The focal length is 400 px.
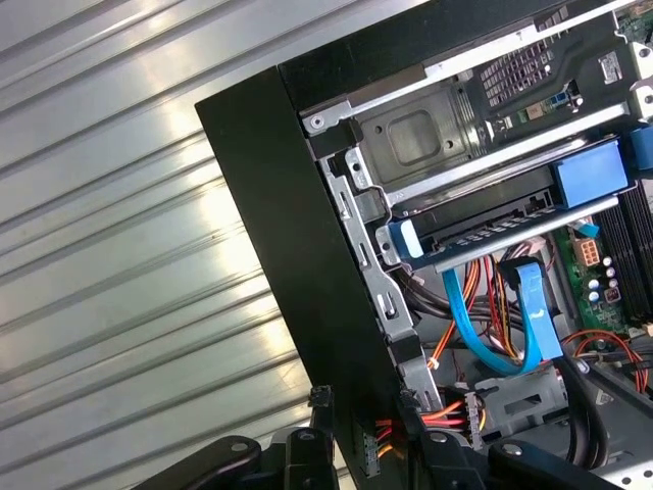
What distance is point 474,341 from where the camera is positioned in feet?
0.711

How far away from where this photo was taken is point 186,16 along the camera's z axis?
12.55 inches

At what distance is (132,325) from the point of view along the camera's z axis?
35.6 centimetres

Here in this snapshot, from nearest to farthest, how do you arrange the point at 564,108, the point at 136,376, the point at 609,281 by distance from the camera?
the point at 564,108 → the point at 609,281 → the point at 136,376

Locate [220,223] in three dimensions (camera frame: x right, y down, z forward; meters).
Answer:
(-0.089, -0.023, 0.342)

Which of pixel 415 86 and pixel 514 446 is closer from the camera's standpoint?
pixel 514 446

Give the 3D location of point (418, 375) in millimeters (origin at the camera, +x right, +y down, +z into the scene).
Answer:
(40, 54, 175)

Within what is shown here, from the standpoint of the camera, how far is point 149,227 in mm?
343

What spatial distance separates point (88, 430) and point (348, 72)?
1.296 ft

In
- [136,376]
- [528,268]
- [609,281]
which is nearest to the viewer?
[528,268]

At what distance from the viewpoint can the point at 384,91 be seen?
0.158 meters

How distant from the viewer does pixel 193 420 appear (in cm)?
36.8

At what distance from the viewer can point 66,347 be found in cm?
36.0

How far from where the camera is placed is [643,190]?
30.5 centimetres

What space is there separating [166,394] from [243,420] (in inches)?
2.89

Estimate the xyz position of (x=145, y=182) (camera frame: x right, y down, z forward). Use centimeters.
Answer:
(-15.3, -5.7, 33.8)

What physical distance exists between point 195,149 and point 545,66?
257 millimetres

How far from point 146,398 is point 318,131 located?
1.044 feet

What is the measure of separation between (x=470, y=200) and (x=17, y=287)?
38.4 cm

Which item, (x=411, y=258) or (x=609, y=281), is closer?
(x=411, y=258)

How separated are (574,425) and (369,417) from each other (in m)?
0.152

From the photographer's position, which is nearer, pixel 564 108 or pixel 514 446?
pixel 514 446

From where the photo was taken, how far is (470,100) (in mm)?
317
